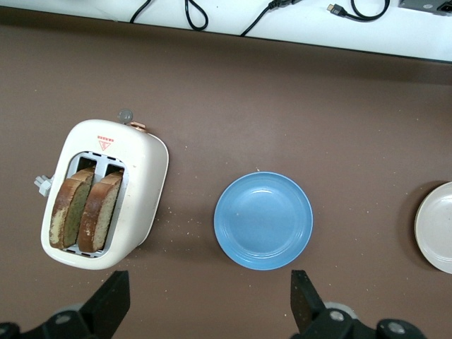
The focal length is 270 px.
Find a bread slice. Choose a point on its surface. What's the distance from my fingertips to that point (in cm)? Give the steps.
Where the fingertips would meet: at (211, 276), depth ~ 16.4 cm
Bread slice: at (74, 190), depth ~ 34.7 cm
Forward = object depth - fingertip depth = 34.7 - 16.4 = 18.3 cm
Right of the fingertips ~ -18.6 cm
Down from the fingertips ~ -4.0 cm
Straight-line distance = sqrt(forward**2 + right**2 + down**2) = sqrt(18.3**2 + (-18.6)**2 + (-4.0)**2) = 26.4 cm
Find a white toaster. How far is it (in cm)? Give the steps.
Position in the image: (107, 146)
Opposite edges: (77, 266), (115, 122)
Apparent span = sqrt((115 - 77)**2 + (266 - 122)**2) = 149 px
Real span ~ 21.6 cm
Depth = focal length * real span / apparent span = 270 * 21.6 / 149 = 39.1 cm
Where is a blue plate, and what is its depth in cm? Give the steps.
Position in the image: (263, 219)
Opposite edges: (263, 171), (263, 270)
Apparent span = 270 - 171 = 99 px
Real span ~ 19.8 cm
Depth = focal length * real span / apparent span = 270 * 19.8 / 99 = 54.0 cm
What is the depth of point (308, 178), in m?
0.57
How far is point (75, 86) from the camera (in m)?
0.55
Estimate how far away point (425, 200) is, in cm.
56.8
